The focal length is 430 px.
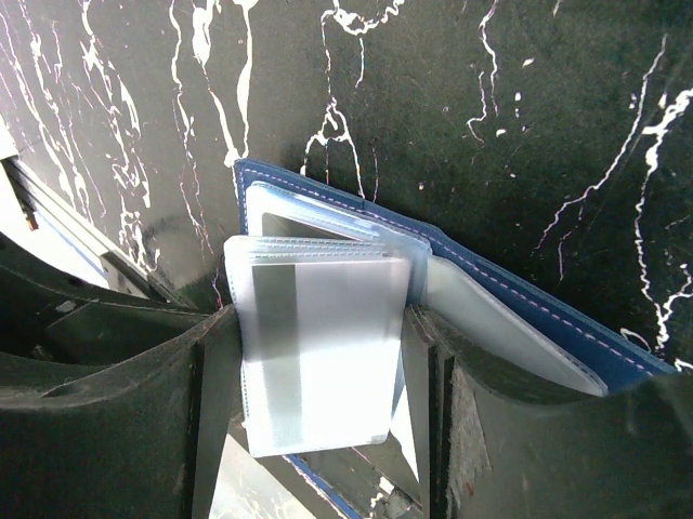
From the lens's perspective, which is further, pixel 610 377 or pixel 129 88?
pixel 129 88

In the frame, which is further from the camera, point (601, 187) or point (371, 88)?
point (371, 88)

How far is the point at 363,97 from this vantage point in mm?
129

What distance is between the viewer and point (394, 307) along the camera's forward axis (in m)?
0.136

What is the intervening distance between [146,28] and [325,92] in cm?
10.8

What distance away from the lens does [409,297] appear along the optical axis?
13.7cm

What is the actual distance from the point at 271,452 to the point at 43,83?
307 millimetres

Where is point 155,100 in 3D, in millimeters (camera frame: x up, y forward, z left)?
(81, 209, 95)

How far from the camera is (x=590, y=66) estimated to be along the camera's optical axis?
8.8 centimetres

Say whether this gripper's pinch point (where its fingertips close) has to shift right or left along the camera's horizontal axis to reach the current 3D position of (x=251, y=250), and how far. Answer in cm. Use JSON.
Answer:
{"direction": "left", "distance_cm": 2.0}

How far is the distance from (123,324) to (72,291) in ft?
0.080

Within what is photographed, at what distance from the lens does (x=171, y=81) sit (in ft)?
0.632

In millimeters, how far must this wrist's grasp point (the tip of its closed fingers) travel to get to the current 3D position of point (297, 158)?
58

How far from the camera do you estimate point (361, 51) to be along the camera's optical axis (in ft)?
0.401

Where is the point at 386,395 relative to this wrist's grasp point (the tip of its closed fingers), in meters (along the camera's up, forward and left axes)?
(-0.032, 0.007, -0.022)

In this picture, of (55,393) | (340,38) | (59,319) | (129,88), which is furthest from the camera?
(129,88)

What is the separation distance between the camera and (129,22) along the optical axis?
0.637 ft

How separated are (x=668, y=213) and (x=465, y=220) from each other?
4.9 centimetres

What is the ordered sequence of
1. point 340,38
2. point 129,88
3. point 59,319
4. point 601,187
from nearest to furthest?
1. point 601,187
2. point 340,38
3. point 59,319
4. point 129,88

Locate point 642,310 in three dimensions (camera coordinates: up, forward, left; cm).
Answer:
(-1.2, 10.3, -7.2)

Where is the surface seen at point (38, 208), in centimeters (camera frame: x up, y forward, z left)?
(6.4, 48.9, 35.9)

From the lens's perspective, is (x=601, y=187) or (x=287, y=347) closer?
(x=601, y=187)

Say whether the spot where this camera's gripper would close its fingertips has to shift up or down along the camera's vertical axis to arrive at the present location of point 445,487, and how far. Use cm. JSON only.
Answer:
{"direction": "down", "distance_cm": 3.1}

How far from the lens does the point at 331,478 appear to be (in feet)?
0.916

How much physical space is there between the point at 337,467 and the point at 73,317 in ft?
0.583

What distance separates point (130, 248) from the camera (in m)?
0.332

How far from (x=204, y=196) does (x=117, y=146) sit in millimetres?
91
